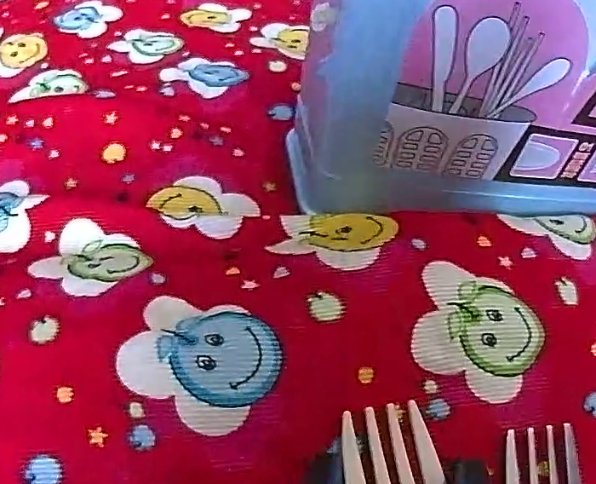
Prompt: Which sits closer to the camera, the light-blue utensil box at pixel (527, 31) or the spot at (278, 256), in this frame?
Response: The light-blue utensil box at pixel (527, 31)

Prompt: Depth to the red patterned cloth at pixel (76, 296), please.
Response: 13.6 cm

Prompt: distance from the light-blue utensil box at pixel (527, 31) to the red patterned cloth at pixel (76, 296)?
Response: 13.6 cm

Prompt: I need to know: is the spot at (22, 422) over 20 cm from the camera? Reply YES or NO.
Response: NO

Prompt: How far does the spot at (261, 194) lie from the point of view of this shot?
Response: 18.6 cm

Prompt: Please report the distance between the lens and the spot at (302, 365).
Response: 12.5 cm

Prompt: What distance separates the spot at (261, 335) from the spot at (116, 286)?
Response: 4.5 cm

